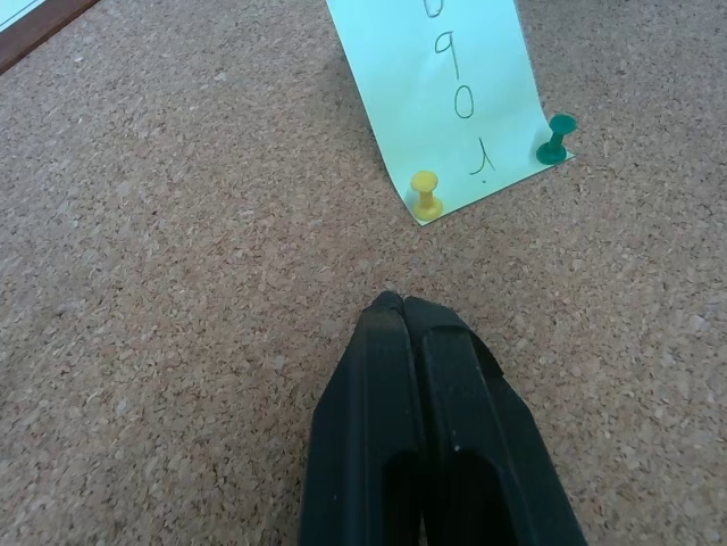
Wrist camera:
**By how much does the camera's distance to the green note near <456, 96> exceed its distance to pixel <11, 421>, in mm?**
Approximately 28 millimeters.

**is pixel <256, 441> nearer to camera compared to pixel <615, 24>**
Yep.

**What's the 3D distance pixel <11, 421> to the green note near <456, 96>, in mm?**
Approximately 139 millimeters.

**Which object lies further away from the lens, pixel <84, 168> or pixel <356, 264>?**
Pixel <84, 168>.

